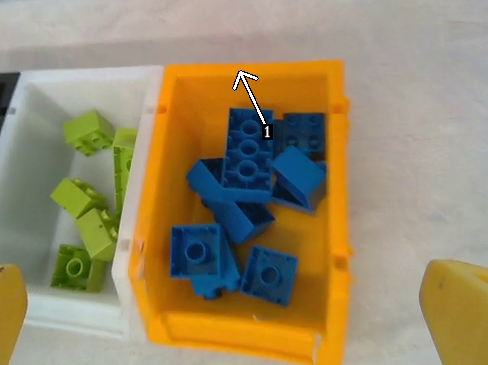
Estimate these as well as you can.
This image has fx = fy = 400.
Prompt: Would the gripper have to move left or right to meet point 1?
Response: right

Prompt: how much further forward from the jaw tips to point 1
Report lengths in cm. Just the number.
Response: 19

